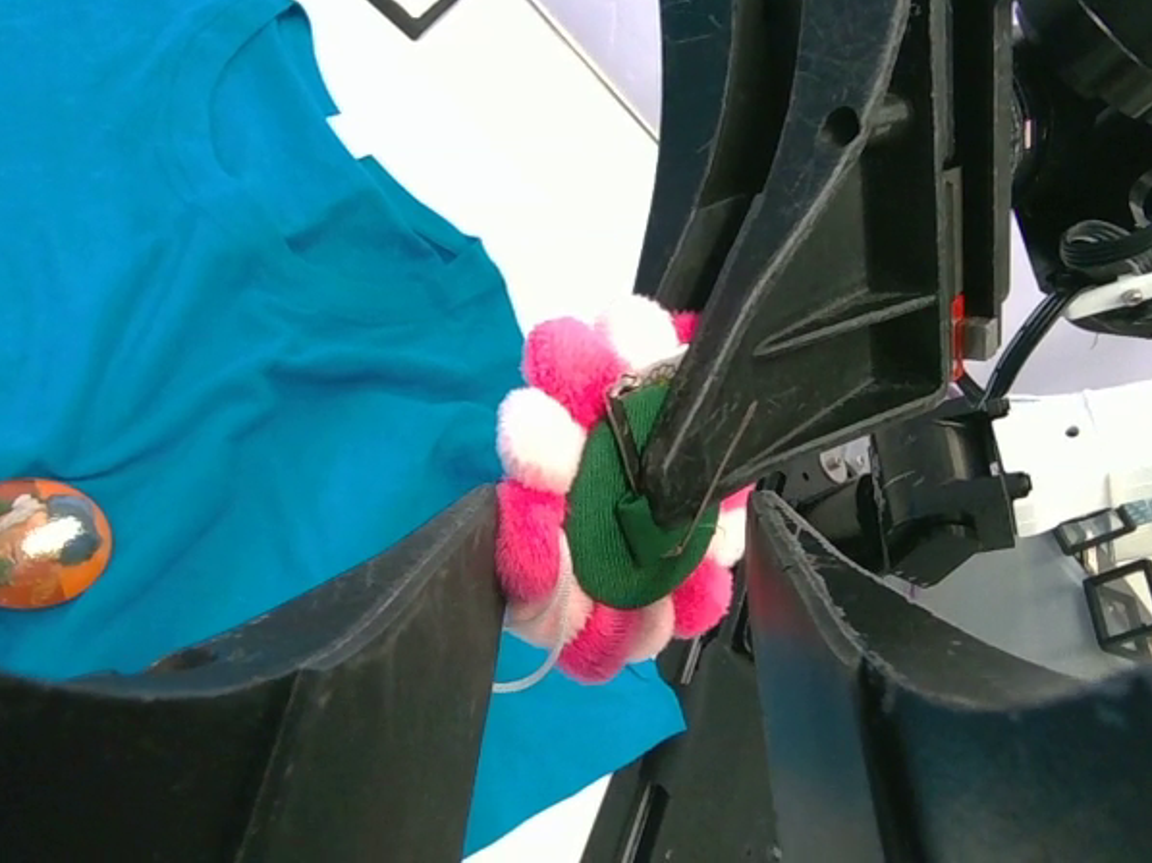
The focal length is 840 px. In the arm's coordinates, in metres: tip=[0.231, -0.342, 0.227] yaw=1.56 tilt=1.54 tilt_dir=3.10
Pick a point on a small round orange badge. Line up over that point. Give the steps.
Small round orange badge: at (26, 533)
Where the gripper would land: (626, 504)
Error right in the image: about -0.079 m
Error up in the image: about 0.046 m, ignoring height (the point only appears below the landing spot because of the viewpoint)
Image right, in the arm's axes = (cos(yaw), sin(yaw)) = (cos(1.56), sin(1.56)) = (0.011, 1.000)
Image up, in the arm's axes = (-sin(yaw), cos(yaw)) = (-1.000, 0.011)
Move = error right * image right + error up * image up = -0.079 * (0.011, 1.000) + 0.046 * (-1.000, 0.011) = (-0.047, -0.078) m
Goal = tip + move = (0.231, -0.342) + (-0.047, -0.078) = (0.184, -0.420) m
Length of the move = sqrt((-0.047)^2 + (-0.078)^2) = 0.091 m
Lined up before the move (within 0.02 m)? 0.091 >= 0.02, so no
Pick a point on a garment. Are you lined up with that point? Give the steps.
Garment: at (174, 321)
Where the gripper would land: (626, 504)
Error right in the image: about -0.067 m
Error up in the image: about 0.142 m
Image right, in the arm's axes = (cos(yaw), sin(yaw)) = (cos(1.56), sin(1.56)) = (0.011, 1.000)
Image up, in the arm's axes = (-sin(yaw), cos(yaw)) = (-1.000, 0.011)
Move = error right * image right + error up * image up = -0.067 * (0.011, 1.000) + 0.142 * (-1.000, 0.011) = (-0.143, -0.065) m
Goal = tip + move = (0.231, -0.342) + (-0.143, -0.065) = (0.088, -0.407) m
Length of the move = sqrt((-0.143)^2 + (-0.065)^2) = 0.157 m
Lined up (within 0.02 m)? 0.157 >= 0.02, so no
